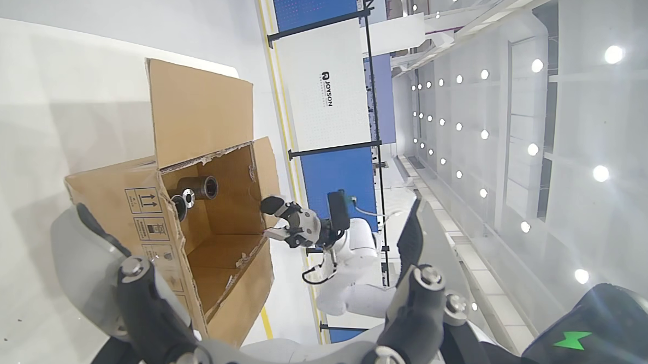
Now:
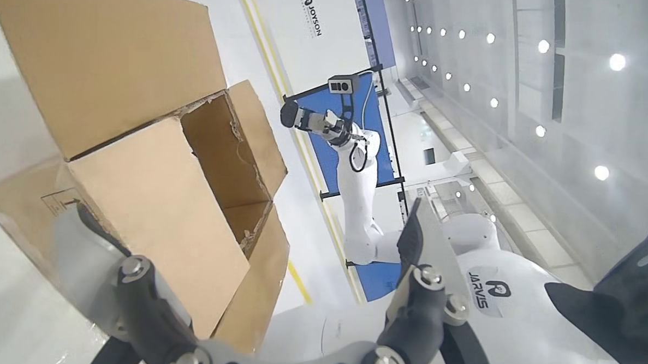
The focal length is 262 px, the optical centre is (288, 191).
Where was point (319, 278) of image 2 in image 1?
[291, 334]
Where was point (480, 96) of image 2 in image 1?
[471, 184]
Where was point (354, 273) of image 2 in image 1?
[328, 337]
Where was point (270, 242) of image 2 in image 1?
[259, 269]
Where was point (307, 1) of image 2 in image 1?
[324, 77]
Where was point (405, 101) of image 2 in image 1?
[401, 176]
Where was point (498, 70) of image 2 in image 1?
[489, 163]
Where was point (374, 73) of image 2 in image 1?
[373, 147]
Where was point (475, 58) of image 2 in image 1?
[469, 149]
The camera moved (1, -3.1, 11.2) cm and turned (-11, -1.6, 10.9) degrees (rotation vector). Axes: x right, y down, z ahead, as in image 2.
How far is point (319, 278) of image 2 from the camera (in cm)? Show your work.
Match in image 1: (291, 334)
Lens distortion: small
Corrected for the turn = (291, 334) rotated by (11, 1.6, -10.9) degrees = (318, 271)
Parallax in y = 271 - 278 = -7 px, too small to triangulate
Estimated depth ≈ 316.1 cm
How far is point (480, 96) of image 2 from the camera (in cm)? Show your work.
Match in image 1: (471, 184)
Lens distortion: too large to triangulate
Estimated depth ≈ 537.0 cm
